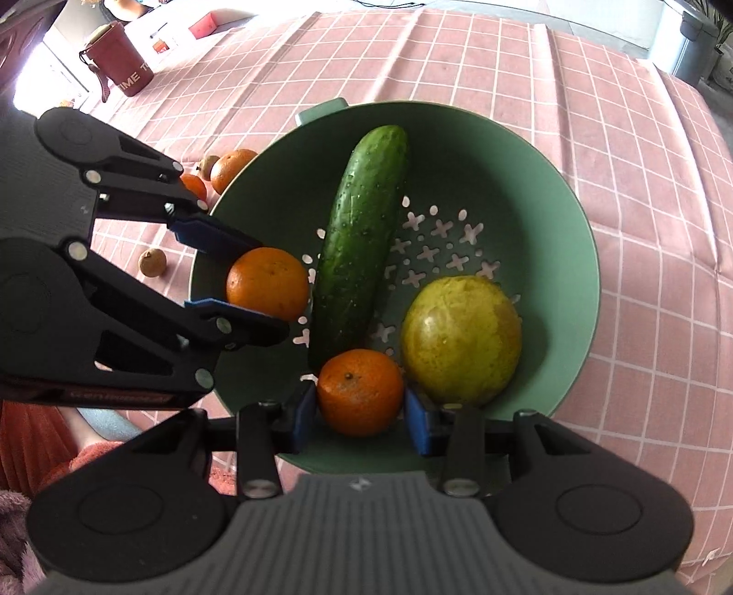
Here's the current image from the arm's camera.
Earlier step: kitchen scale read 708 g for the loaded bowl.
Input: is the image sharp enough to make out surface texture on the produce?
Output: Yes, the bumps and skin texture on the produce are clearly visible.
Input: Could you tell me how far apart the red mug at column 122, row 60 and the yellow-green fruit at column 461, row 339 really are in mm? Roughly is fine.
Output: 688
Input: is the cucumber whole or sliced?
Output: The cucumber is whole.
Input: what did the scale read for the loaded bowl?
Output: It read 708 g.
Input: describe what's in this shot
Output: Two black grippers are at a green colander with a cucumber, two orange fruits and a yellow-green fruit in it, on a pink checked tablecloth.
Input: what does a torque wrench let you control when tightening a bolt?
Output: The torque applied to it
